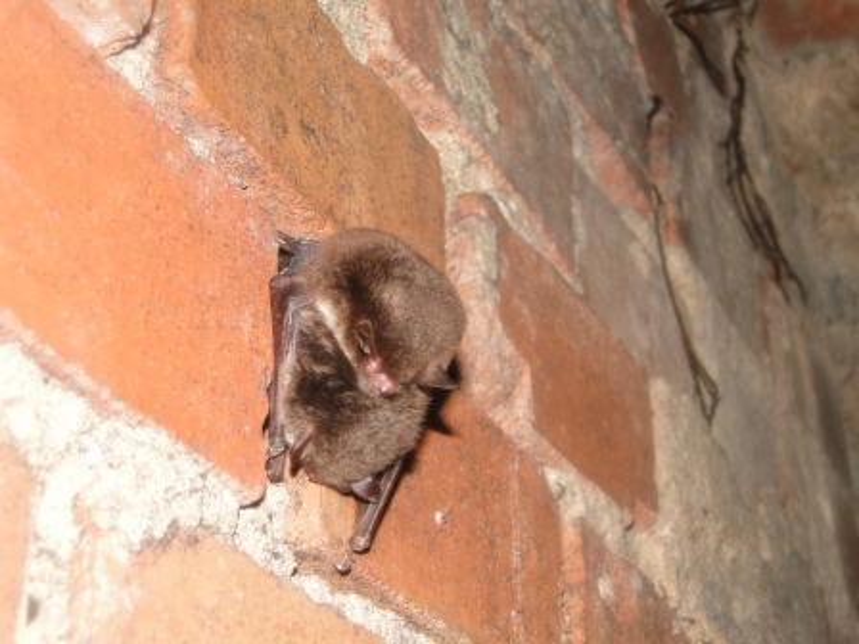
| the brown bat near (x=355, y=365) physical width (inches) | 1.6 |
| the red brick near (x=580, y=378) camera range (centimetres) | 54.9 |
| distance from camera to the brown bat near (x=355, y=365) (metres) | 0.398 |
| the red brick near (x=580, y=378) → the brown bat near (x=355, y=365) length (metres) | 0.163 |
